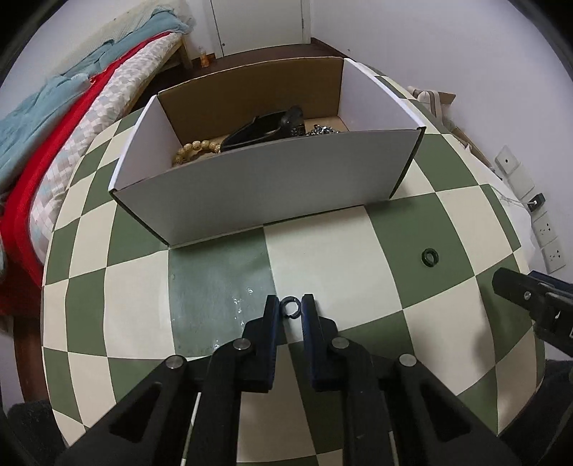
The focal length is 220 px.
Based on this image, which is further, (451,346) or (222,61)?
(222,61)

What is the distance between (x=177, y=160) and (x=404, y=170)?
0.181m

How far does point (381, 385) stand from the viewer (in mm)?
60

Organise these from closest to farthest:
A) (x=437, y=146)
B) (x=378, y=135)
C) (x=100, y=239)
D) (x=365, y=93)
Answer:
(x=378, y=135) → (x=365, y=93) → (x=100, y=239) → (x=437, y=146)

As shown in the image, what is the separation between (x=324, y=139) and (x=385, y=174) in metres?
0.057

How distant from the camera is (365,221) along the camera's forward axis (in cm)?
15.0

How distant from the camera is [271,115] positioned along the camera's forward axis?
0.576 ft

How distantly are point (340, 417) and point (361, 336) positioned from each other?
0.177 feet

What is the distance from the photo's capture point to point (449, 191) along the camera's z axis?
15.9 cm

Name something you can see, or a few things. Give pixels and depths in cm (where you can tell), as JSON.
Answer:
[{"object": "bead bracelet", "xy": [195, 148]}, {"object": "small dark ring", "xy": [291, 307]}, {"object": "black band", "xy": [265, 127]}, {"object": "checkered bench", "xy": [322, 258], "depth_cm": 14.1}, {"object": "white box", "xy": [265, 186], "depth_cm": 11.8}]

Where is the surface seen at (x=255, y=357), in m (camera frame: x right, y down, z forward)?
(-0.012, 0.042, 0.072)

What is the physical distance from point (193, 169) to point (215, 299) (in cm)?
8.2

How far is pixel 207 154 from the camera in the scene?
18.8 cm

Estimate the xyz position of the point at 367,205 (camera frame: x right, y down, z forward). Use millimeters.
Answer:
(59, -28, 155)

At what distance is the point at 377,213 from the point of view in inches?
5.99

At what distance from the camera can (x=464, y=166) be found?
0.566ft

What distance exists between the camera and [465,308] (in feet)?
0.384

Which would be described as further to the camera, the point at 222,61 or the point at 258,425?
the point at 222,61
